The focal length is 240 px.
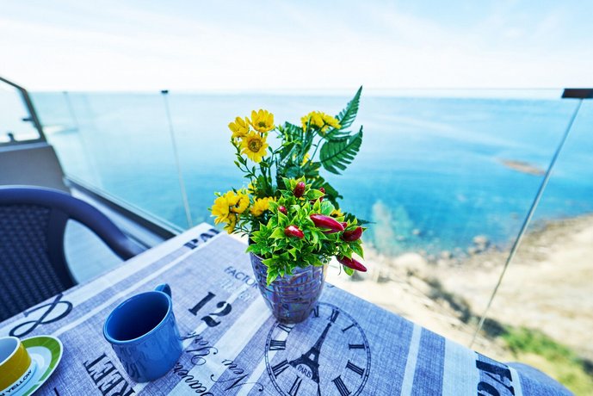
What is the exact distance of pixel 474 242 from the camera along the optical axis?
40.2ft

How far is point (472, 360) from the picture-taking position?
0.47 metres

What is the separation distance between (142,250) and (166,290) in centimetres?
37

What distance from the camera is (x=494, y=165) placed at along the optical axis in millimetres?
9375

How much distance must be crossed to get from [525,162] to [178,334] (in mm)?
11651

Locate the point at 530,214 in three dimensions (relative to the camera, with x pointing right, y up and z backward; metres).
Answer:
(0.83, -0.06, -0.86)

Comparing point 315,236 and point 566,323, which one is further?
point 566,323

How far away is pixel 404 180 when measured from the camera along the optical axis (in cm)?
786

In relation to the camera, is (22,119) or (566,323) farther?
(566,323)

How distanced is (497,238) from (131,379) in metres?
15.6

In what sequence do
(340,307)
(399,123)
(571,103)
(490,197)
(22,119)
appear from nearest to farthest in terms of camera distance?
(340,307), (571,103), (22,119), (399,123), (490,197)

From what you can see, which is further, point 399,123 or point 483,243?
point 483,243

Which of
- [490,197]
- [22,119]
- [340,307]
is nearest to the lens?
[340,307]

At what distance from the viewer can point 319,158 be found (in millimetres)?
543

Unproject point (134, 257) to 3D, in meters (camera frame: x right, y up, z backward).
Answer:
(-0.50, -0.18, -0.74)

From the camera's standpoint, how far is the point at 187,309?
22.5 inches

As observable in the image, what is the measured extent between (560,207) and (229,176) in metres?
16.3

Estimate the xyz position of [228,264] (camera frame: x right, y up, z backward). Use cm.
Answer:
(-20, -20, -72)

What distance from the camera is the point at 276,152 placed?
46 centimetres

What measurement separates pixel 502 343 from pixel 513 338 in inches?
21.0

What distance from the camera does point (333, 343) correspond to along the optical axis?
0.49m

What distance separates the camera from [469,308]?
11.0m

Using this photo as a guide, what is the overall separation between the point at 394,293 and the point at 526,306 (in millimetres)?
8632
